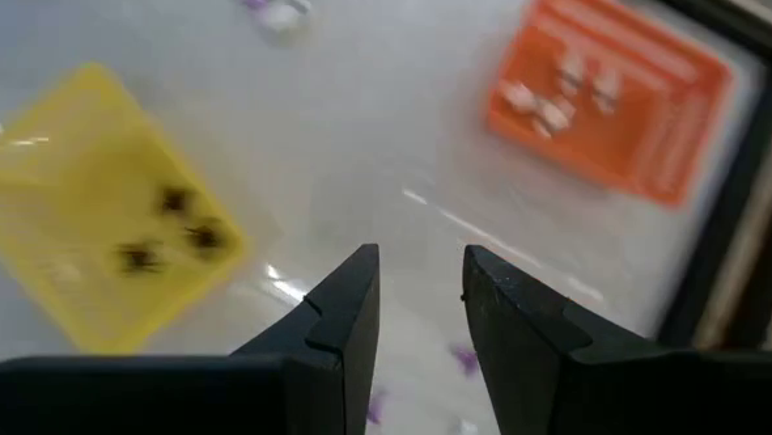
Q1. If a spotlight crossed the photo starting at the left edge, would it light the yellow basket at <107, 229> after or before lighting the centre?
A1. before

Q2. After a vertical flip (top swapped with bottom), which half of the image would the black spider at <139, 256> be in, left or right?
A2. left

